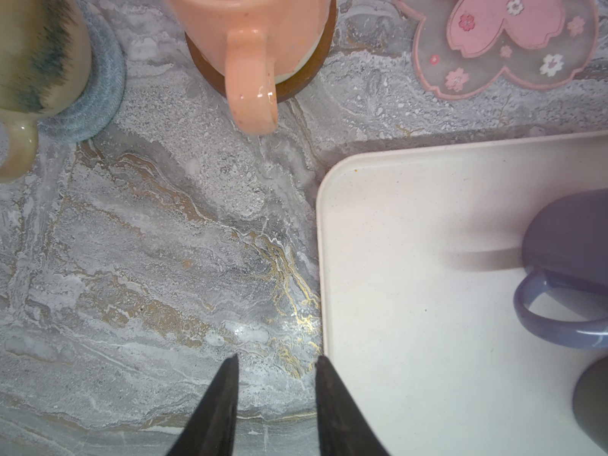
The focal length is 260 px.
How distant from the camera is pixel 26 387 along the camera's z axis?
217 mm

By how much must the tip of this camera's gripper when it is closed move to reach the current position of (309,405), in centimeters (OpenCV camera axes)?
(1.5, 9.4, 13.2)

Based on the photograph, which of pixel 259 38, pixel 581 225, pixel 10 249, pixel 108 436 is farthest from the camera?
pixel 108 436

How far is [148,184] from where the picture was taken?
0.652 ft

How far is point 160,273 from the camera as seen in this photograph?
208mm

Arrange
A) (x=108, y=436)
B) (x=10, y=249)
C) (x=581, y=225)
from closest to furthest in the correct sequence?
1. (x=581, y=225)
2. (x=10, y=249)
3. (x=108, y=436)

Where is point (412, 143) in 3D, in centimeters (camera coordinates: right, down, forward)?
(8.0, -5.9, 20.2)

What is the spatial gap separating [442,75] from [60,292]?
1.159ft

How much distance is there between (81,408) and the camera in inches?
8.72

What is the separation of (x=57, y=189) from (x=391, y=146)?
27.7 cm

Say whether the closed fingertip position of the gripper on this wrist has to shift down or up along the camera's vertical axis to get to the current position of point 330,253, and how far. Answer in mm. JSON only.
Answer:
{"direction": "up", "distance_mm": 31}

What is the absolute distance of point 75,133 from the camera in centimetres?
18.6

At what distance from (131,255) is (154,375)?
10.4 cm

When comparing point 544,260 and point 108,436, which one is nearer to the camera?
point 544,260

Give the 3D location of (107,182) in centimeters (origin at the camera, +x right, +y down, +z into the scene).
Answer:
(-16.5, -3.5, 19.7)

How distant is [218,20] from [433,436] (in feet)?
1.011

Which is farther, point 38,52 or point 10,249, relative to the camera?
point 10,249

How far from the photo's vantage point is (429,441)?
0.230 m

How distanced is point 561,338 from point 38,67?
1.041 ft

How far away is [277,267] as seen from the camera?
21.1cm

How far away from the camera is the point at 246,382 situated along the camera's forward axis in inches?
8.76

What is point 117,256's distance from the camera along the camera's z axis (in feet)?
0.673

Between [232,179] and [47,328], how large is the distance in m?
0.214

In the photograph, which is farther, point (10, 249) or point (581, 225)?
point (10, 249)

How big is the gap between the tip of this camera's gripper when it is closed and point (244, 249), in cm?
12.5

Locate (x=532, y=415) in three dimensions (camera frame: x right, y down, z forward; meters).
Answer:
(0.181, 0.140, 0.230)

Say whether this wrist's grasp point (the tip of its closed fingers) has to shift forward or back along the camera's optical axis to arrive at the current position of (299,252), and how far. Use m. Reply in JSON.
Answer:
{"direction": "forward", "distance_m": 0.116}
